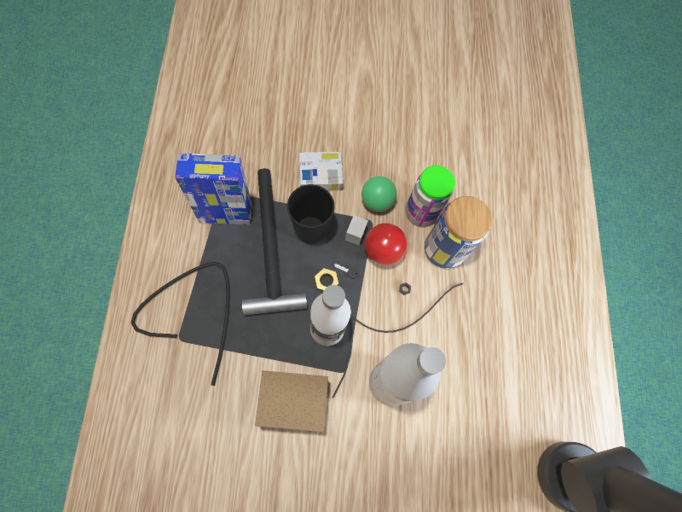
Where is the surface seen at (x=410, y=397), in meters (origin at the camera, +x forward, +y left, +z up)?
(0.651, -0.092, -0.187)

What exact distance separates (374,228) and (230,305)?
289 mm

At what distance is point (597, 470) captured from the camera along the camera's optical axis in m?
0.684

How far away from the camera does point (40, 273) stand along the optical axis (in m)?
1.609

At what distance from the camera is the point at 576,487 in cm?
70.6

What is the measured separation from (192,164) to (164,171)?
22.3 centimetres

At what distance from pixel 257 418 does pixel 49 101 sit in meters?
1.660

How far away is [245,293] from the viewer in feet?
2.880

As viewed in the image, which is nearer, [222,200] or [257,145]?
[222,200]

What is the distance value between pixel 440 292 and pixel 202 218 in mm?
456

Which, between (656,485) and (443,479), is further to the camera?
(443,479)

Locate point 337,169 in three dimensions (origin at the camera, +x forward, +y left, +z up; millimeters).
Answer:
(941, 7, 166)

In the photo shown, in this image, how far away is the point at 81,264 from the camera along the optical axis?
1.627 meters

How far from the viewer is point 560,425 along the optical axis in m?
0.839

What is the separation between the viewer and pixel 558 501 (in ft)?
2.519

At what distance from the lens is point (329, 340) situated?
0.798 metres

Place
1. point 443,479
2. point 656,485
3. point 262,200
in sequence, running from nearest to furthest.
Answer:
1. point 656,485
2. point 443,479
3. point 262,200
